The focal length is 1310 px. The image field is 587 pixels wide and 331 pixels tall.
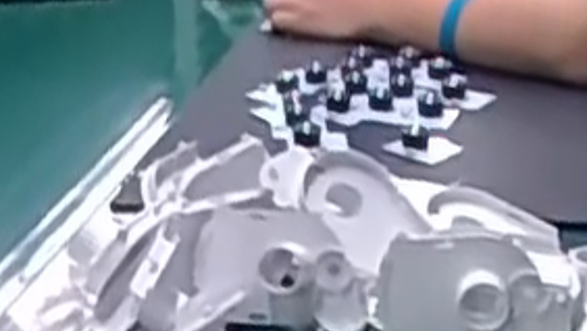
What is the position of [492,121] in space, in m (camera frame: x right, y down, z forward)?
(0.157, -0.035, 1.036)

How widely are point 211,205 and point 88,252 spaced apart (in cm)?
7.7

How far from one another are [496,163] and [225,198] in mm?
327

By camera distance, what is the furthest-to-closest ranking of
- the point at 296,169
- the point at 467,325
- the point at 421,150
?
1. the point at 421,150
2. the point at 296,169
3. the point at 467,325

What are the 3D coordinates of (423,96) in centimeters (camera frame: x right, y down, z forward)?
(10.6, -5.6, 106.6)

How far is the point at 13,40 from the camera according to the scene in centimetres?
135.4

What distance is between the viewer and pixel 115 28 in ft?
4.51

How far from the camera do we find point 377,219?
0.77 meters

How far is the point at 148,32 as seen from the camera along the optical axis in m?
1.41

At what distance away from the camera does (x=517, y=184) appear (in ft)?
3.33

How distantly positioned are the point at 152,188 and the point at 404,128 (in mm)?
279

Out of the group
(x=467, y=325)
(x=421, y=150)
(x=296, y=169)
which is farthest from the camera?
(x=421, y=150)

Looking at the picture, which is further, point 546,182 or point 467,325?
point 546,182

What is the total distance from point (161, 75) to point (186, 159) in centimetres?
54.5

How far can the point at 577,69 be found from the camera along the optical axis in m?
1.21

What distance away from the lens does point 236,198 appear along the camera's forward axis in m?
0.75

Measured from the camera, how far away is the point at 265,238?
72.2 cm

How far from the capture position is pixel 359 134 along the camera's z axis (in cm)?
103.2

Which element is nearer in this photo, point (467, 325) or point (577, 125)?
point (467, 325)

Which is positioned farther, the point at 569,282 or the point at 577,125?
the point at 577,125

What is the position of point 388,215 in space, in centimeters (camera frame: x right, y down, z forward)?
(5.5, 2.9, 76.7)

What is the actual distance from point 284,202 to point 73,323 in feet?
0.51

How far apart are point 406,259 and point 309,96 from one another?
384 millimetres
